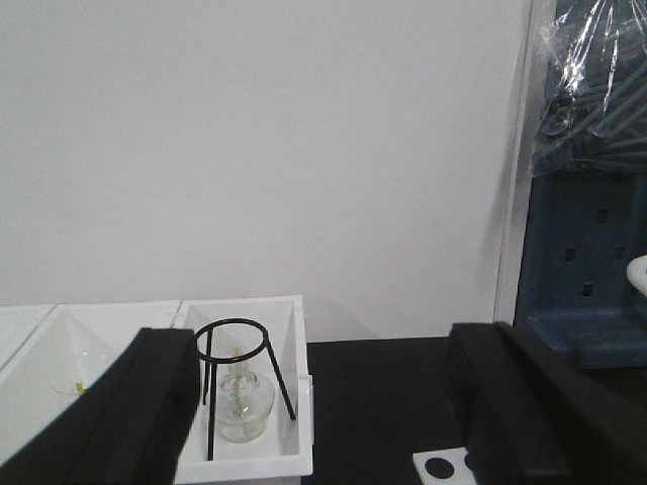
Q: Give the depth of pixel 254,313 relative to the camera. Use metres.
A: Around 0.649 metres.
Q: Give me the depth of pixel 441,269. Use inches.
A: Around 28.7 inches.
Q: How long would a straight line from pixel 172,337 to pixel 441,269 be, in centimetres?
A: I'd say 65.6 centimetres.
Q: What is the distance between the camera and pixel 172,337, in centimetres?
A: It's about 10.6 centimetres away.
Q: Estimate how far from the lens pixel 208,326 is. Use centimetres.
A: The depth is 56.2 centimetres.
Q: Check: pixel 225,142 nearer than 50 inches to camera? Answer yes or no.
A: Yes
